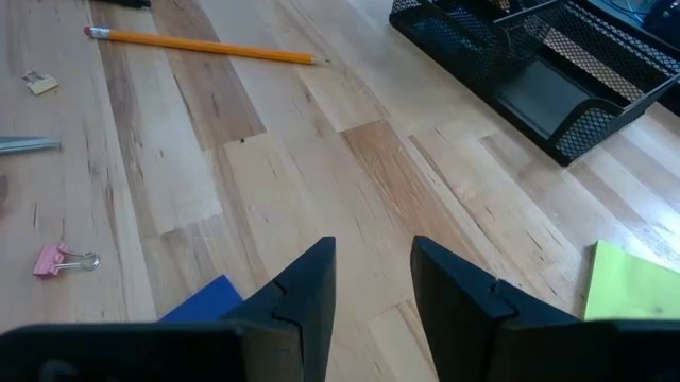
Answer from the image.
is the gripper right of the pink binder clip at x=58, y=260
yes
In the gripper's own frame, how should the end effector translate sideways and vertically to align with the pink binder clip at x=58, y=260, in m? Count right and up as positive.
-0.152, -0.034
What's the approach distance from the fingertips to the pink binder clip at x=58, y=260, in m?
0.049
